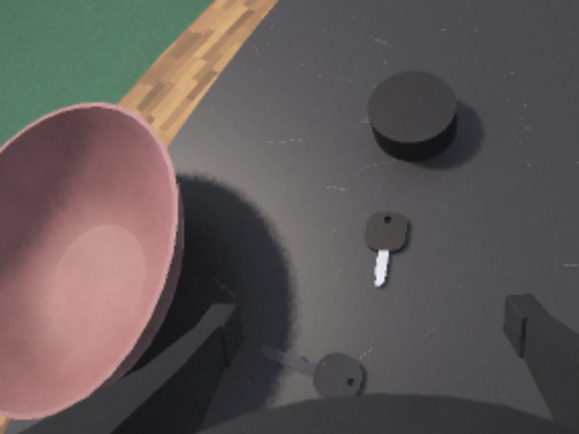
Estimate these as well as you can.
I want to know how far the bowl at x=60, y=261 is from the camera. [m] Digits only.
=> 0.339
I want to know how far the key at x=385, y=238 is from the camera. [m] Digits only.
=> 0.278
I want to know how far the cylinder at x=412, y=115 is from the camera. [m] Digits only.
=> 0.284
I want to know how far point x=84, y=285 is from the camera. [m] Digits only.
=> 0.324
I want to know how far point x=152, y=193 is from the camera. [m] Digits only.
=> 0.316
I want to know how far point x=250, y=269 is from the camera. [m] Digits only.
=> 0.298
